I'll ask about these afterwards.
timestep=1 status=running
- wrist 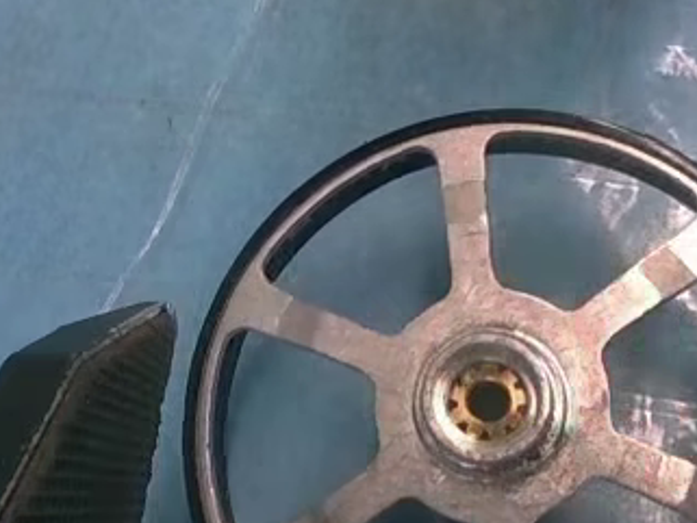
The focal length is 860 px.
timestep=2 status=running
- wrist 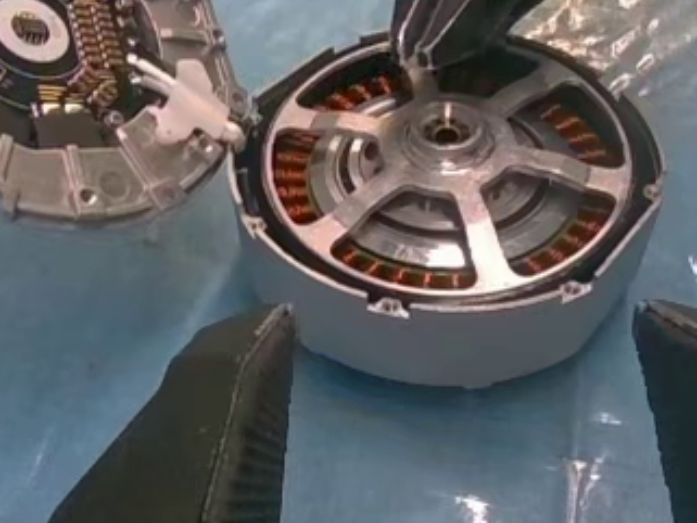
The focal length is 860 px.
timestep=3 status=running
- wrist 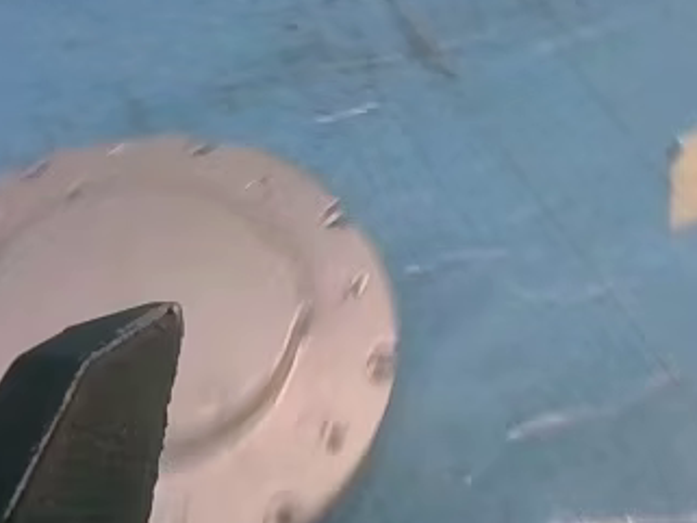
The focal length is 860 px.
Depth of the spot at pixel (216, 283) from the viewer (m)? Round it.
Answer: 0.17 m
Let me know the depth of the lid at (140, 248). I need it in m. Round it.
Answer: 0.17 m
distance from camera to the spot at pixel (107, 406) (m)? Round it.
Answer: 0.08 m
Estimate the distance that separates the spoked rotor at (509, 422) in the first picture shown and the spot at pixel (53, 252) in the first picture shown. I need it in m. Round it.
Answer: 0.10 m
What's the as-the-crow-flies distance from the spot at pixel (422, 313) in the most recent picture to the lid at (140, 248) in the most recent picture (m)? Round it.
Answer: 0.08 m
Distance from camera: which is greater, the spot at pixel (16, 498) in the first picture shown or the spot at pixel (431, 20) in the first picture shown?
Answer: The spot at pixel (431, 20) in the first picture shown
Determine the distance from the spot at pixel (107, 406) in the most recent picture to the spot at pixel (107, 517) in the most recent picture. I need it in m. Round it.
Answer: 0.01 m
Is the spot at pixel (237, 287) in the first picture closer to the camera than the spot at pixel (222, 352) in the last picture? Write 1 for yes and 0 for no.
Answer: 1
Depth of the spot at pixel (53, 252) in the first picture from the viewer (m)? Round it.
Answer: 0.16 m
